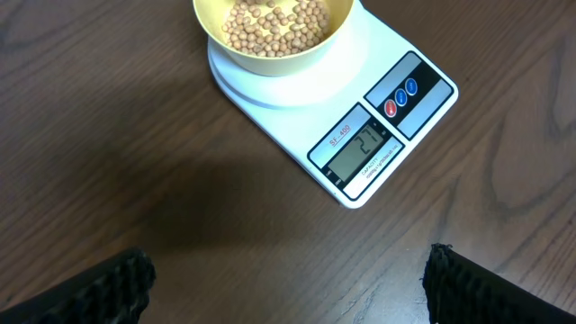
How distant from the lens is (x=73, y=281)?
0.069 metres

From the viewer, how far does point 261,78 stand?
24.0 centimetres

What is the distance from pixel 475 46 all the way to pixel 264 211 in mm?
268

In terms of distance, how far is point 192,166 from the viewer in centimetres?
25.8

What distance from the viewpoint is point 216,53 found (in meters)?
0.250

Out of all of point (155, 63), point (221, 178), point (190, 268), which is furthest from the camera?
point (155, 63)

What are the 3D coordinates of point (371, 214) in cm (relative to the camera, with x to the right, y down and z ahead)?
(6.8, 4.4, 24.8)

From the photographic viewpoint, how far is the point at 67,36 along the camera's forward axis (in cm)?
29.7

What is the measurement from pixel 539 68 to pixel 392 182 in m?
0.195

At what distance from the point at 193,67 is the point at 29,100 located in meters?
0.160

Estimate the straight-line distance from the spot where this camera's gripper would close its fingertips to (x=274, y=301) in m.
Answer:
0.153

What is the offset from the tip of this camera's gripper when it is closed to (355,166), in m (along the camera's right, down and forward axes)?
(0.054, -0.030, 0.147)

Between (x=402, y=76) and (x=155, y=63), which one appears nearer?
(x=402, y=76)

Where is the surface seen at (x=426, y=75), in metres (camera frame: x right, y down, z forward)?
(0.124, -0.080, 0.267)

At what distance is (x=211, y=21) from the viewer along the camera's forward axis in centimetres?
21.4

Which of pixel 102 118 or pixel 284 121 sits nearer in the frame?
pixel 284 121

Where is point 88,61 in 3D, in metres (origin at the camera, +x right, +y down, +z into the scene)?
(-0.202, -0.101, 0.289)

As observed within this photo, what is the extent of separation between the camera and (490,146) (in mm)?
265

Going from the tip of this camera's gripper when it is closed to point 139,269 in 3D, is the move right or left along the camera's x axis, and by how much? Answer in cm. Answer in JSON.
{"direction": "left", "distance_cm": 4.8}

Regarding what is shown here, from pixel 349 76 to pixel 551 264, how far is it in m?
0.228

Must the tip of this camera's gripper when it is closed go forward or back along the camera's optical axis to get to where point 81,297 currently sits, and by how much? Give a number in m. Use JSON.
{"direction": "back", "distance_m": 0.028}

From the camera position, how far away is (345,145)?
24.6 centimetres

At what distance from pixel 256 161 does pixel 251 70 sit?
0.254 ft

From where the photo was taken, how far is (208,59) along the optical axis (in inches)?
10.39

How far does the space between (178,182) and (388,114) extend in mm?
192

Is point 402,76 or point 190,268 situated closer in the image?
point 190,268

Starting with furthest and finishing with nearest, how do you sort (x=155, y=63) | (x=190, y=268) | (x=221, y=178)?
(x=155, y=63)
(x=221, y=178)
(x=190, y=268)
